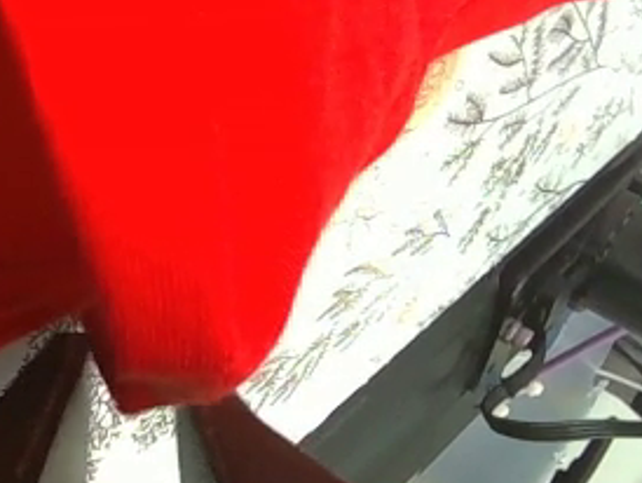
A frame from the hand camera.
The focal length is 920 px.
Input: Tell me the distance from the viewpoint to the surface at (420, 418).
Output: 15 in
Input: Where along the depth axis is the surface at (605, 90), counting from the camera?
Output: 14 in
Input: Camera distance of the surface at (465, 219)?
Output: 12 in
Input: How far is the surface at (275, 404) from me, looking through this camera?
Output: 10 in
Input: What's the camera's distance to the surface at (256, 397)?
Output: 9 in
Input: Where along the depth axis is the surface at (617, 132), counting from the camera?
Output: 16 in
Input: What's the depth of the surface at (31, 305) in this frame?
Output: 5 in
